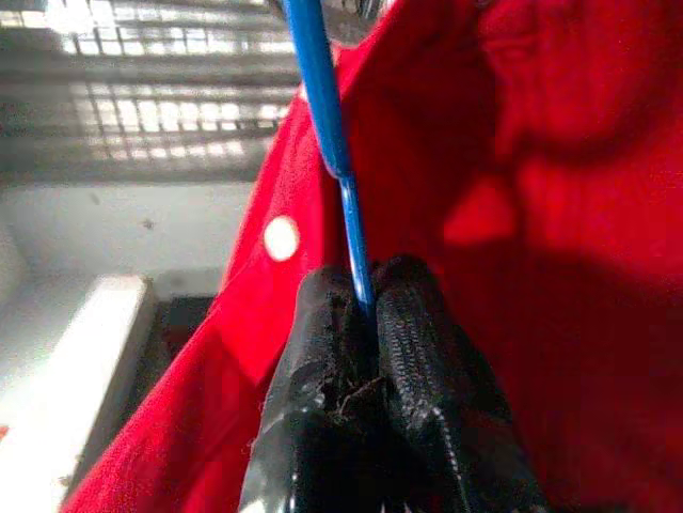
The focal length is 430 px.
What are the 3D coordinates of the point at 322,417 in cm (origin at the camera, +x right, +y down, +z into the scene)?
(-0.3, 2.3, 6.1)

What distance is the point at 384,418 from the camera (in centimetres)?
6.3

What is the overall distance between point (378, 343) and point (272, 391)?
0.061 ft

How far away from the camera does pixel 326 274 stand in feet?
0.27

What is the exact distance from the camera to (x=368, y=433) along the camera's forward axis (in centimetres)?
6.2

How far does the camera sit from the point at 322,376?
0.06m

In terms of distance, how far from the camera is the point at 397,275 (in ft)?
0.25

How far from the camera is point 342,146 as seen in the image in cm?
7.1

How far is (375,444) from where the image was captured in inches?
2.40

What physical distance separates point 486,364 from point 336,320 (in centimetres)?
2.4

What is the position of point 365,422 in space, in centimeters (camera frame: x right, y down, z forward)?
(0.3, 2.4, 6.3)

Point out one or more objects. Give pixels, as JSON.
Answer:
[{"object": "thin blue hanger", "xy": [326, 107]}]

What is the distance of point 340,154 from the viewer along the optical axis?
0.234 ft
